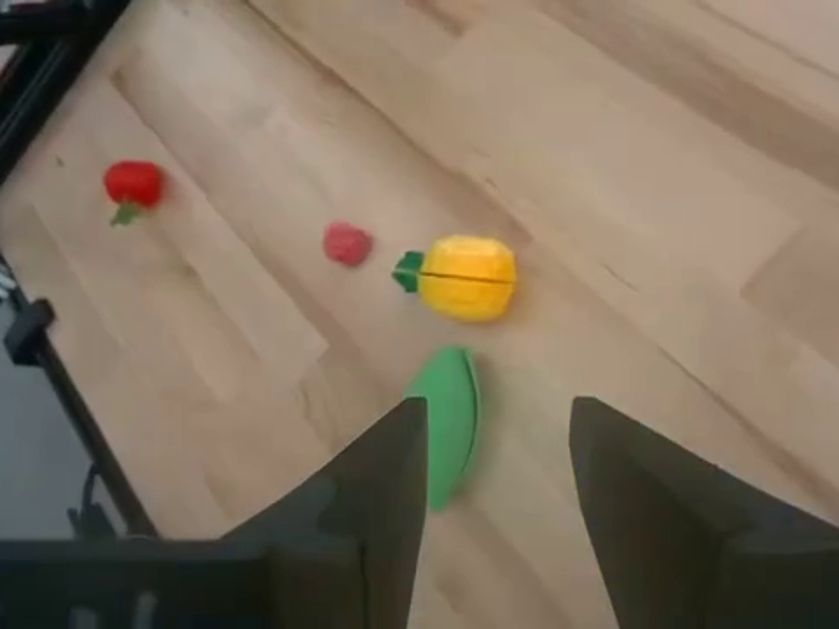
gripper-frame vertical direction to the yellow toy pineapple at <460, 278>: down
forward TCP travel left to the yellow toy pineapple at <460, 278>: 0.197 m
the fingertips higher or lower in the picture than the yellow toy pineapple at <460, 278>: lower
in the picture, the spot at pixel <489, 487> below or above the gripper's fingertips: below
